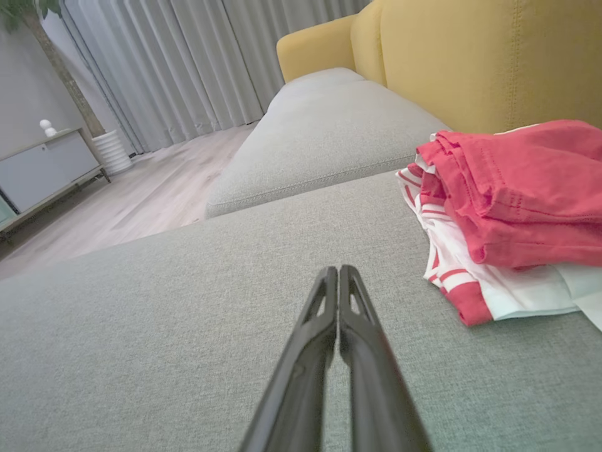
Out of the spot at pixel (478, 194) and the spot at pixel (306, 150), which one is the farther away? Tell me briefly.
The spot at pixel (306, 150), by depth.
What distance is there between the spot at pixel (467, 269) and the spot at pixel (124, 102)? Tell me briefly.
My estimate is 4207 mm.
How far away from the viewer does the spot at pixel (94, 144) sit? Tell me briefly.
The depth is 2859 mm.
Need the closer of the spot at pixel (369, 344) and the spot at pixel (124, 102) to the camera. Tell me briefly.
Going with the spot at pixel (369, 344).
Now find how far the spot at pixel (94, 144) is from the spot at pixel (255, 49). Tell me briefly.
My estimate is 1766 mm.
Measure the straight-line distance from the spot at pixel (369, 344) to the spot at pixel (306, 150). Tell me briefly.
Looks like 618 mm.
